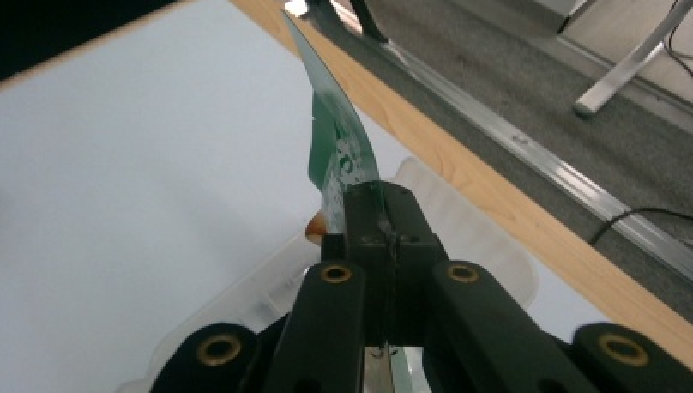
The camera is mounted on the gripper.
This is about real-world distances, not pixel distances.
What is the Euclidean distance between the spot at column 474, row 33 and the spot at column 64, row 237? Roughly is fine.

I'd say 1.5 metres.

Estimate how far from the lens the metal rail at pixel column 530, row 150 is. Roughly is fine. If something is missing from the image, reply None.

Its depth is about 1.2 metres.

Find the distance between the spot at column 537, row 40 and the spot at column 419, row 102. Roughly is fine.

About 0.6 metres apart.

